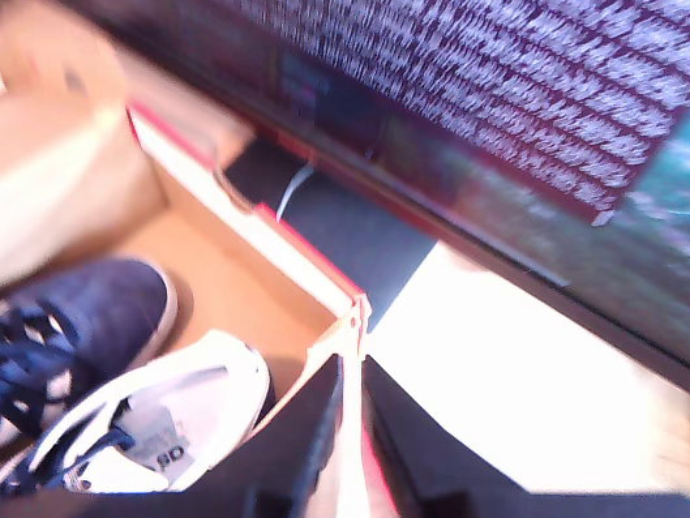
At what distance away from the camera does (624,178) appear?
0.26 meters

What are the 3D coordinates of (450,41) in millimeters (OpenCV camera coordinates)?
(47, -97, 262)

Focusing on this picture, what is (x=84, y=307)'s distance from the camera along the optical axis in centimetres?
37.1

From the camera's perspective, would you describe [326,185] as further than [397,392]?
Yes

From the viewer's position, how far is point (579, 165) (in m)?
0.27

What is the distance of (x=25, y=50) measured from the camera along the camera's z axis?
0.51 metres

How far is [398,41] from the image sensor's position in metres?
0.28

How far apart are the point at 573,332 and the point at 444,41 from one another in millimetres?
273

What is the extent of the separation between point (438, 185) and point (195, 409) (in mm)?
202

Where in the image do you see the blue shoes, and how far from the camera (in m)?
(60,322), 0.358 m

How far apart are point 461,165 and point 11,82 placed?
42.6cm

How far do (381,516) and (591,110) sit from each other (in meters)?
0.20

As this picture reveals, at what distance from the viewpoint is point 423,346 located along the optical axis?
1.434ft

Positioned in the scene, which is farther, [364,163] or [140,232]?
[140,232]

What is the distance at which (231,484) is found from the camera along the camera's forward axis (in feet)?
0.26

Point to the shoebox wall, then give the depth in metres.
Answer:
[230, 219], 0.384 metres

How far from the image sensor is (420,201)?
13.45 inches

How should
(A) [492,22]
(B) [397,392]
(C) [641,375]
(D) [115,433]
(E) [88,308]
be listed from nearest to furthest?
1. (B) [397,392]
2. (A) [492,22]
3. (D) [115,433]
4. (E) [88,308]
5. (C) [641,375]

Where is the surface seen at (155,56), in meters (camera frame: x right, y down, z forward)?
(-0.129, -0.138, 0.402)
